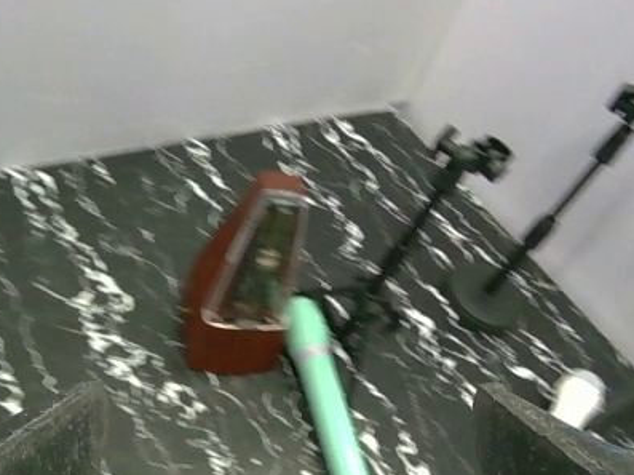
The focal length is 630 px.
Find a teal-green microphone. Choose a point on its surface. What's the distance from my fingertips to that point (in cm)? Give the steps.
Where the fingertips would meet: at (288, 398), depth ≈ 14.9 cm
Teal-green microphone: at (328, 407), depth ≈ 59.7 cm
Forward = object depth - fingertip depth = 59.7 - 14.9 = 44.8 cm
Right of the fingertips ≈ 3.2 cm
Down from the fingertips ≈ 6.3 cm
Straight-line distance = √(forward² + right² + down²) = √(44.8² + 3.2² + 6.3²) = 45.4 cm
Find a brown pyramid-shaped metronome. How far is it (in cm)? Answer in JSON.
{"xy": [248, 272], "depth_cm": 54.2}
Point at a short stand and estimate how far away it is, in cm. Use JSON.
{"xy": [396, 255], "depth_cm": 56.9}
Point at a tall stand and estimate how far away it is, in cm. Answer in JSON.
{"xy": [564, 205], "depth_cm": 67.9}
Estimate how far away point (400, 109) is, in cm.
103.5
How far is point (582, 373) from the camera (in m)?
0.725
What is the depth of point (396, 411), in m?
0.659
